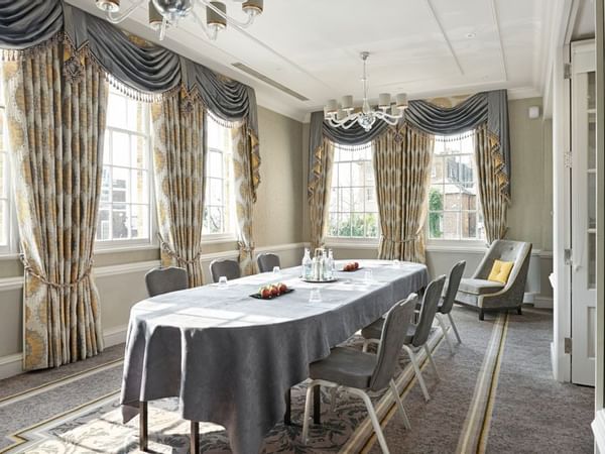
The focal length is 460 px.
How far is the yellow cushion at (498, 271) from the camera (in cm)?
596.1
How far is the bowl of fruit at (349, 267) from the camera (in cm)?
427.7
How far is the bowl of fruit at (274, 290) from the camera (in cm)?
295.9
